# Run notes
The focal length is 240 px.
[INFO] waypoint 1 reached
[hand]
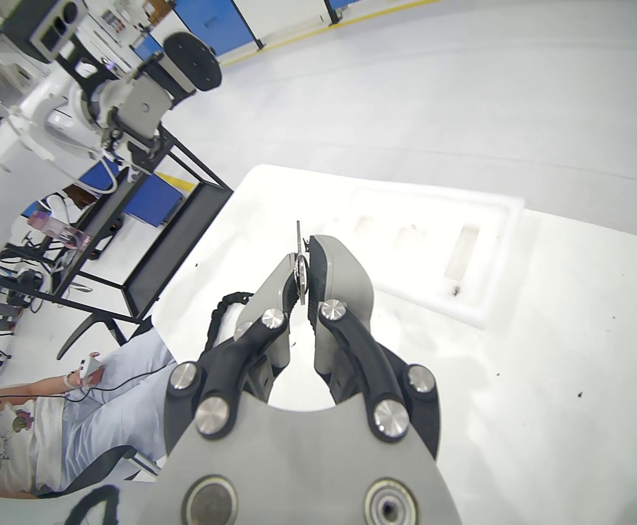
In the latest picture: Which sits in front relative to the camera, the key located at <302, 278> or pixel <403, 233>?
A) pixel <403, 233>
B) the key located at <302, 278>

B) the key located at <302, 278>

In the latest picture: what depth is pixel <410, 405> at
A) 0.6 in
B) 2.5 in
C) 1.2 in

B) 2.5 in

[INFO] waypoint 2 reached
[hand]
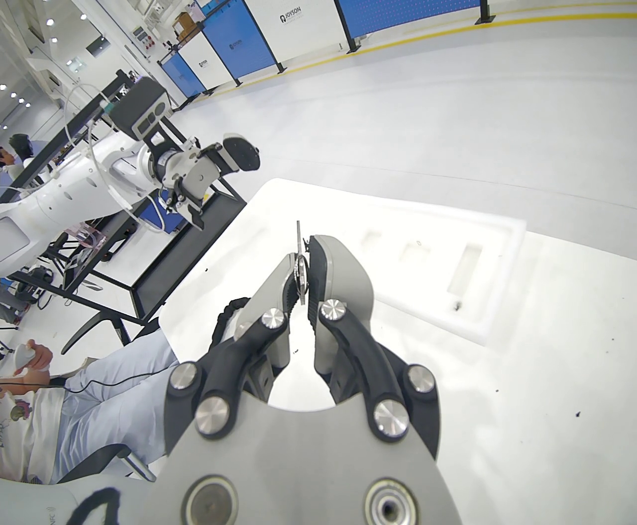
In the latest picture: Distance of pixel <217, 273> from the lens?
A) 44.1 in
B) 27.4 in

B) 27.4 in

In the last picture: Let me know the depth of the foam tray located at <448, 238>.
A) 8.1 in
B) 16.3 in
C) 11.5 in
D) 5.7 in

B) 16.3 in

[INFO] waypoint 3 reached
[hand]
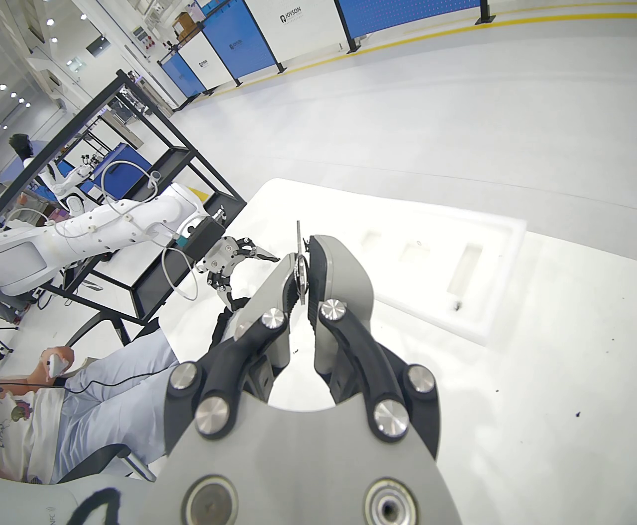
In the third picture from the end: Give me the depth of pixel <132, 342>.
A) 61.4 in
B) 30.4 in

B) 30.4 in

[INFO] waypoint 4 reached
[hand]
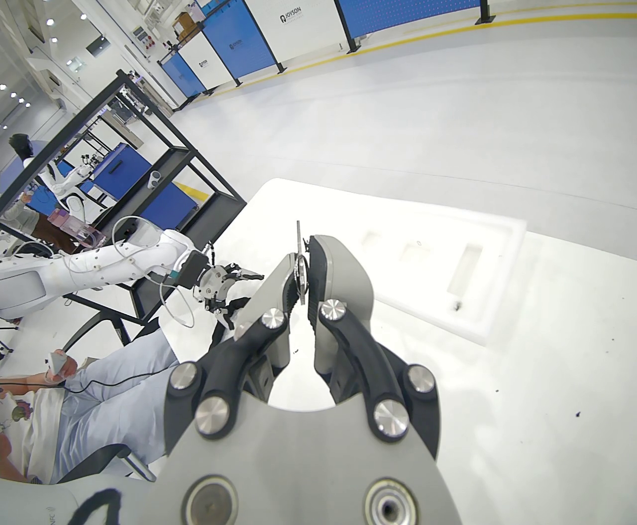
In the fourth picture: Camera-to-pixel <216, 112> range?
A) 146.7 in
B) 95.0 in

A) 146.7 in

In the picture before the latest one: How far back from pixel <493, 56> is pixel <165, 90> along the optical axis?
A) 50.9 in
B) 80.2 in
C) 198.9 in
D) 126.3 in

D) 126.3 in

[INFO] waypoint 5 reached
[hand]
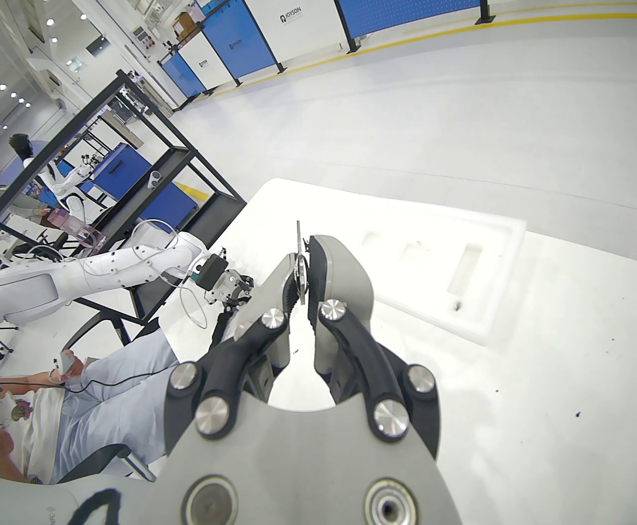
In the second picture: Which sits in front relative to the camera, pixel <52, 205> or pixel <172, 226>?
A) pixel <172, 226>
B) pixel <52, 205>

B) pixel <52, 205>

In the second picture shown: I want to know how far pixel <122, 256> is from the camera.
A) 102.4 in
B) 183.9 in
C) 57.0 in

A) 102.4 in

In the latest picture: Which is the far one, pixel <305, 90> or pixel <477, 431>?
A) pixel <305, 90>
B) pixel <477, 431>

A) pixel <305, 90>

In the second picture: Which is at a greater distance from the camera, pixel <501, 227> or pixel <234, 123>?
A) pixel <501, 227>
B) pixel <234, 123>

B) pixel <234, 123>

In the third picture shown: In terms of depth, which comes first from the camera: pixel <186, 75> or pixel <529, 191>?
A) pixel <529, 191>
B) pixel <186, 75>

A) pixel <529, 191>

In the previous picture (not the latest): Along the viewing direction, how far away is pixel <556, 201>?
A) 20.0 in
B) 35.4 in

B) 35.4 in

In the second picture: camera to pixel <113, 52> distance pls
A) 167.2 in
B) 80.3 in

A) 167.2 in

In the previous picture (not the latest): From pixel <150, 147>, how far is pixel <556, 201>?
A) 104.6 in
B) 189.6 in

B) 189.6 in

